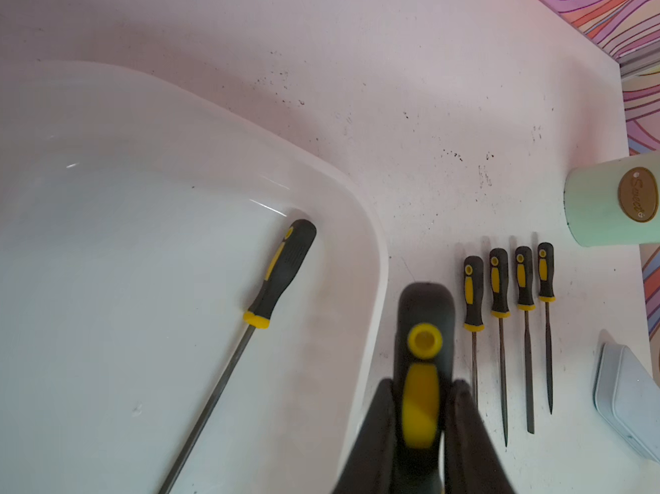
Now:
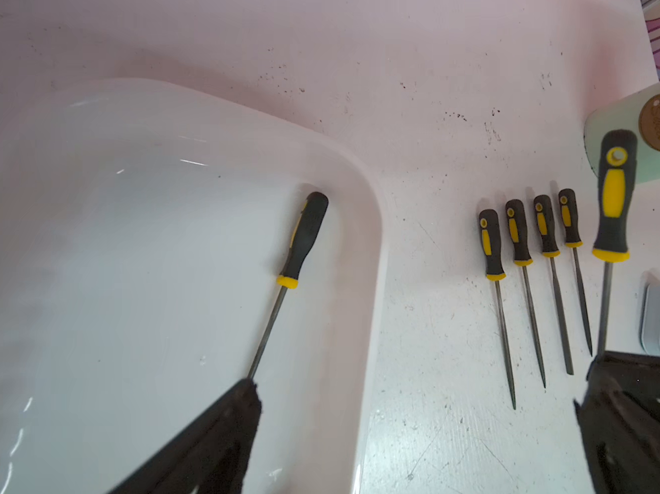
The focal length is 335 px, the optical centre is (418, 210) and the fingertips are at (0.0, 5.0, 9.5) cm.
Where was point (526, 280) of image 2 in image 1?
[501, 332]
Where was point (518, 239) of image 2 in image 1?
[499, 289]
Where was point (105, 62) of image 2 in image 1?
[70, 29]
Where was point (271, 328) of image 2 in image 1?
[229, 374]
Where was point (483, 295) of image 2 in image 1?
[458, 345]
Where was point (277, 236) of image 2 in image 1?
[251, 264]
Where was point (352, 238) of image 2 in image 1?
[337, 276]
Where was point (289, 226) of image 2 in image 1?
[268, 255]
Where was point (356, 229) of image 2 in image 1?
[345, 267]
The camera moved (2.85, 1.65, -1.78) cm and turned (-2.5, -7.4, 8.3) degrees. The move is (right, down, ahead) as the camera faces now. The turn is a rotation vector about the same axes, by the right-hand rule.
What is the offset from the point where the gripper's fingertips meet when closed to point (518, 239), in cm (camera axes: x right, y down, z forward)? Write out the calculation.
In image 1: (499, 289)
Lens distortion: small
Without the rotation = (499, 289) rotated by (2.5, 7.4, -8.3) degrees = (556, 261)
Parallax in x = 556 - 518 = 38 px
Pixels from centre = 556 - 418 = 138 px
Depth = (focal length * move right - pixels from centre * move ahead) / parallax = (335 * 2.85 - 138 * (-1.78)) / 38 = (954.75 - (-245.64)) / 38 = 1200.39 / 38 = 31.6 cm
Right of the camera: about 9.4 cm
Down from the camera: about 2.5 cm
From the fingertips = (right, down, depth) - fingertips = (9.4, 2.5, 31.6) - (0.0, 5.0, 9.5) = (9.4, -2.5, 22.1) cm
Would the fingertips close on that exact spot? no
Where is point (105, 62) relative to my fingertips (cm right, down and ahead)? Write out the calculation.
In image 1: (70, 29)
Lens distortion: small, but non-square pixels can throw off triangulation
Depth: about 19.6 cm
Right of the camera: about -18.5 cm
Down from the camera: about -8.2 cm
From the fingertips = (right, down, depth) - fingertips = (-18.5, -8.2, 19.6) - (0.0, 5.0, 9.5) = (-18.5, -13.2, 10.1) cm
Would the fingertips close on that exact spot? no
